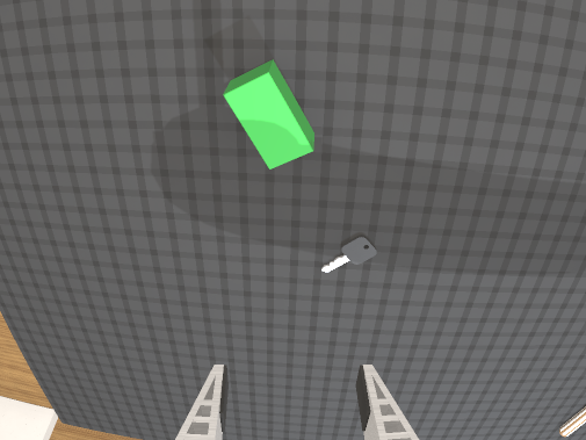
Tell me how far into the scene the block at 270,115 sits, measured from the camera. Round it. approx. 28 cm
What depth does the camera see the key at 353,252 at? Round it. approx. 36 cm
Which of these is closer to the viewer: the spot at 36,370 or the spot at 418,165? the spot at 418,165
